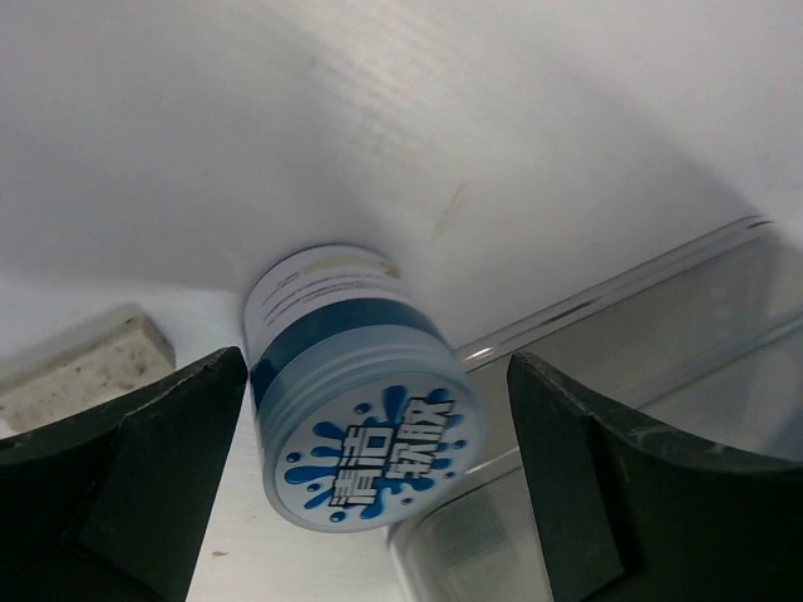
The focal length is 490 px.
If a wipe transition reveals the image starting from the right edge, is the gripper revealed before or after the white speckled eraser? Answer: Before.
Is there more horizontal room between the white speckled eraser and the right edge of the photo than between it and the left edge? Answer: Yes.
